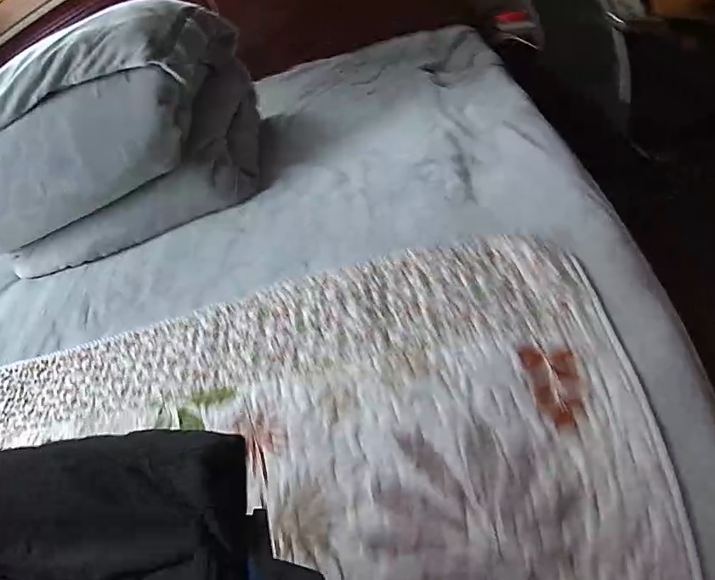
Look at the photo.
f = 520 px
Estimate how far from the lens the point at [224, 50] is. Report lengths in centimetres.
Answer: 107.9 cm
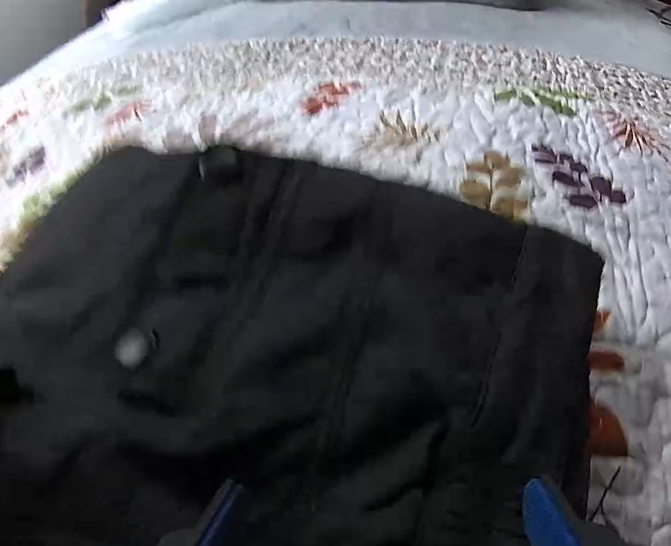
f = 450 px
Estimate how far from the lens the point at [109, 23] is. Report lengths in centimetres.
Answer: 102.3 cm
